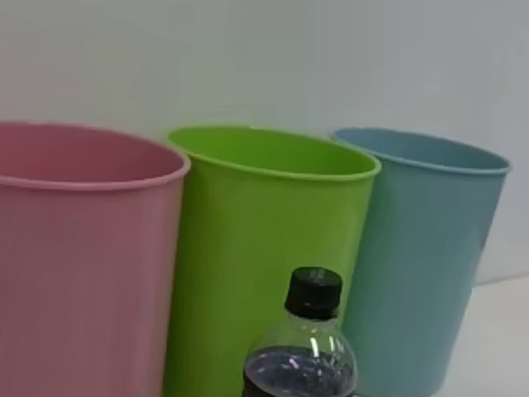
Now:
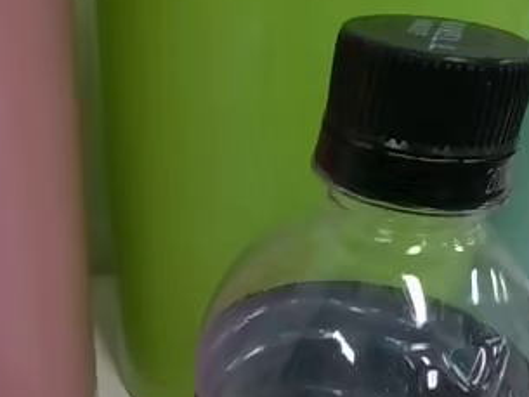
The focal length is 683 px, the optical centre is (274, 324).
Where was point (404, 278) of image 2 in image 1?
[311, 339]
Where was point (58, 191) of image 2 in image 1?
[167, 313]
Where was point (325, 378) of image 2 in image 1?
[290, 367]
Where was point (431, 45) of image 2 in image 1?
[315, 279]
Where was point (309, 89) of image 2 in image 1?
[269, 273]
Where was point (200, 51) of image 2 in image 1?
[225, 258]
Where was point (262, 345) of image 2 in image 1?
[270, 360]
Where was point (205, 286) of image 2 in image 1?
[218, 354]
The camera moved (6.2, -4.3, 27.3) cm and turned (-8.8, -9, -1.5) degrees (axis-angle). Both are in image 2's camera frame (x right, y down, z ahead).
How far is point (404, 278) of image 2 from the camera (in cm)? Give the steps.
Same point in image 1: (311, 339)
Lens distortion: small
With the camera's turn undone = (311, 339) rotated by (8.8, 9, 1.5) degrees = (422, 235)
Parallax in y = 235 - 278 = -43 px
Pixels from centre = 235 - 324 = -89 px
Depth = (focal length * move down - pixels from centre * move ahead) / parallax = (683 * (-4.3) - (-89) * 27.3) / (-43) = (-2936.9 - (-2429.7)) / (-43) = -507.2 / (-43) = 11.8 cm
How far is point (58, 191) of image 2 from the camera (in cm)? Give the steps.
Same point in image 1: (167, 313)
Lens distortion: small
With the camera's turn undone = (167, 313) rotated by (8.8, 9, 1.5) degrees = (276, 206)
Parallax in x = 276 - 58 = 218 px
Pixels from centre = 276 - 274 = 2 px
Depth = (focal length * move right - pixels from centre * move ahead) / parallax = (683 * 6.2 - 2 * 27.3) / 218 = (4234.6 - 54.6) / 218 = 4180 / 218 = 19.2 cm
